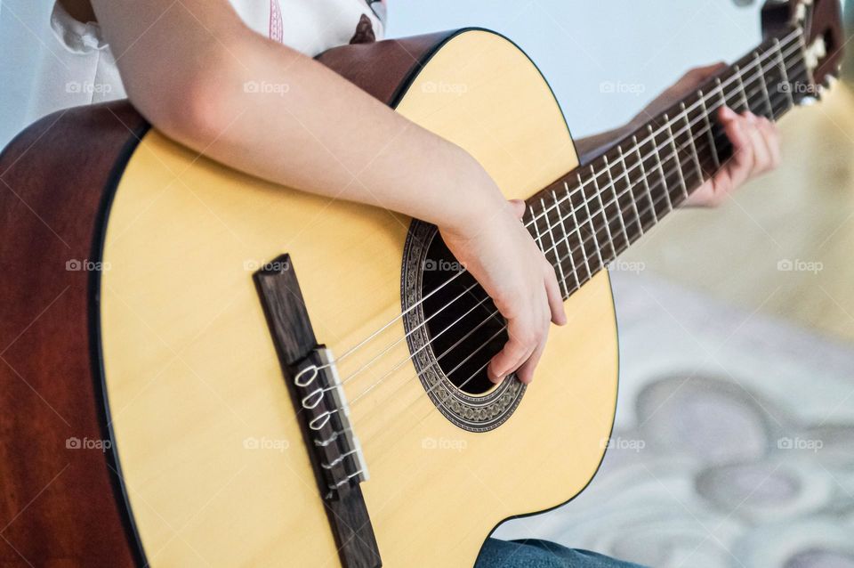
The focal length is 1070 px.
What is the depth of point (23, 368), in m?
0.50
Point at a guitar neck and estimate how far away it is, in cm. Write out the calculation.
Pixel: (660, 162)
Edges: (545, 253), (801, 47)
Size in the image = √((801 - 545)² + (253 - 47)²) = 329 px
Actual size ≈ 23.7 cm
Depth = focal length · actual size / size in the image = 1070 · 23.7 / 329 = 77.1 cm
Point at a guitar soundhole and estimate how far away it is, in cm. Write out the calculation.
Pixel: (454, 335)
Edges: (413, 221), (487, 431)
Size in the image = √((487 - 413)² + (431 - 221)²) = 223 px
Actual size ≈ 13.8 cm
Depth = focal length · actual size / size in the image = 1070 · 13.8 / 223 = 66.2 cm
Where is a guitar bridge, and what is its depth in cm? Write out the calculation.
Pixel: (329, 422)
Edges: (311, 352), (345, 490)
Size in the image = √((345 - 311)² + (490 - 352)²) = 142 px
Actual size ≈ 7.5 cm
Depth = focal length · actual size / size in the image = 1070 · 7.5 / 142 = 56.5 cm
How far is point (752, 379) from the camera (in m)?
1.12
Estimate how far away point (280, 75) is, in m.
0.53
